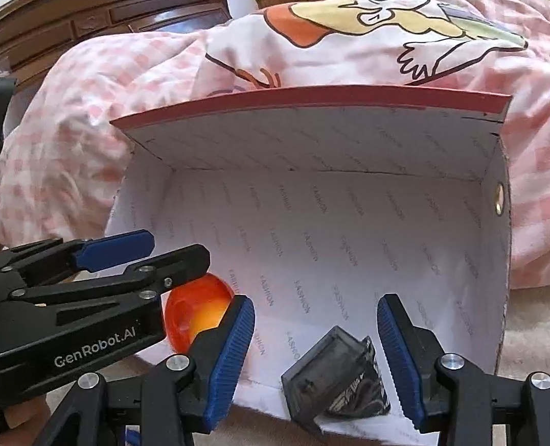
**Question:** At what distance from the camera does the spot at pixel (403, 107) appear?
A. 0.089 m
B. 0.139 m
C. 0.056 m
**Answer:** B

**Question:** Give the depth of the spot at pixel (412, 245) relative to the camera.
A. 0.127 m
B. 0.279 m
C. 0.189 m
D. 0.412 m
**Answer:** C

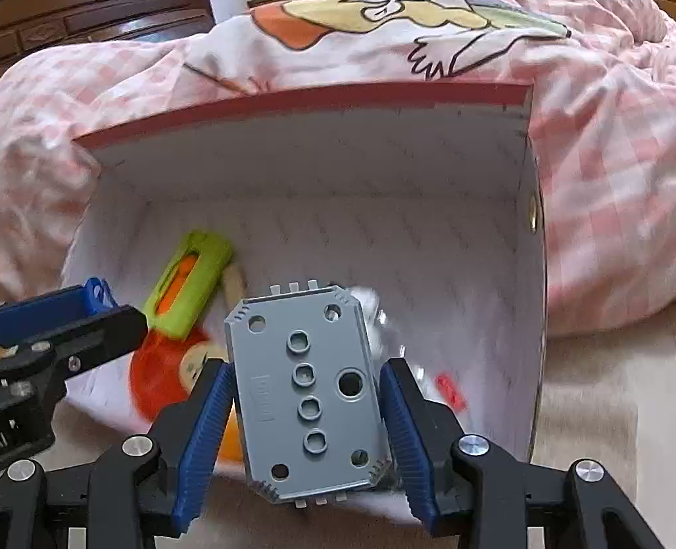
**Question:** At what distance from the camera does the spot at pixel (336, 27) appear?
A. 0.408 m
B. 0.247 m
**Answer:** B

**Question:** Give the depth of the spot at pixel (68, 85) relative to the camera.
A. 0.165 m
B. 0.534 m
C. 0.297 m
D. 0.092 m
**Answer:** C

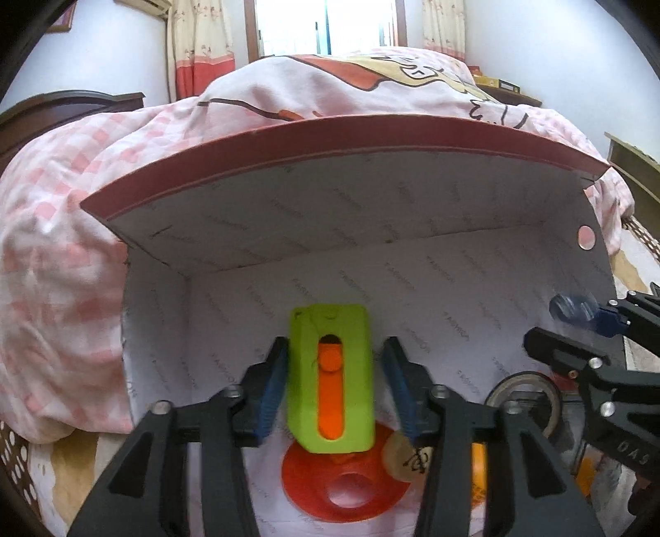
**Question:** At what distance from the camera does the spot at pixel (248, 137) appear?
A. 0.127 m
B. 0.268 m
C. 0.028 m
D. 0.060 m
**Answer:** D

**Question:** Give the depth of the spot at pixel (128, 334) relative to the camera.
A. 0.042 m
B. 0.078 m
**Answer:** B

